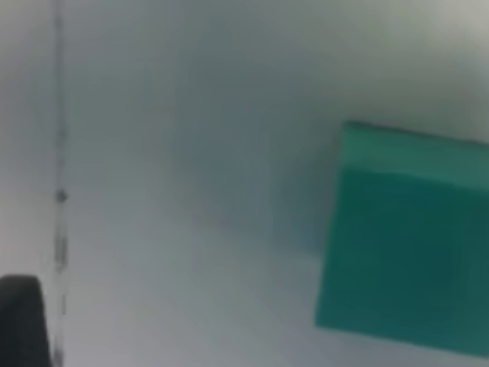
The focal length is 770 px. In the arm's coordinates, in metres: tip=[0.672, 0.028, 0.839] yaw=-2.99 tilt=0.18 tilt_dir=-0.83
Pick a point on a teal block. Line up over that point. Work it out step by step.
Teal block: pixel (427, 219)
Spot straight below the gripper: (334, 189)
Gap right in the picture ≈ 0.021 m
Gap up in the picture ≈ -0.006 m
Picture right, in the arm's axes = (cos(yaw), sin(yaw)) = (cos(-2.99), sin(-2.99)) = (-0.989, -0.151)
Picture up, in the arm's axes = (-sin(yaw), cos(yaw)) = (0.151, -0.989)
Move = gap right × picture right + gap up × picture up = 0.021 × (-0.989, -0.151) + (-0.006) × (0.151, -0.989) = (-0.022, 0.003) m
Target = tip + move = (0.672, 0.028) + (-0.022, 0.003) = (0.650, 0.031) m
Length of the move = √((-0.022)² + 0.003²) = 0.022 m
Lined up before the move (within 0.02 m)? 0.022 ≥ 0.02, so no
